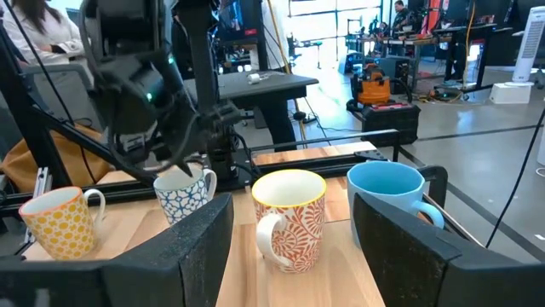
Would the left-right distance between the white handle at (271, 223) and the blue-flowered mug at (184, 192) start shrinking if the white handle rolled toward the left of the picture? yes
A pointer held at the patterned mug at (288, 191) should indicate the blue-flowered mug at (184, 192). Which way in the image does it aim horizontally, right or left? left
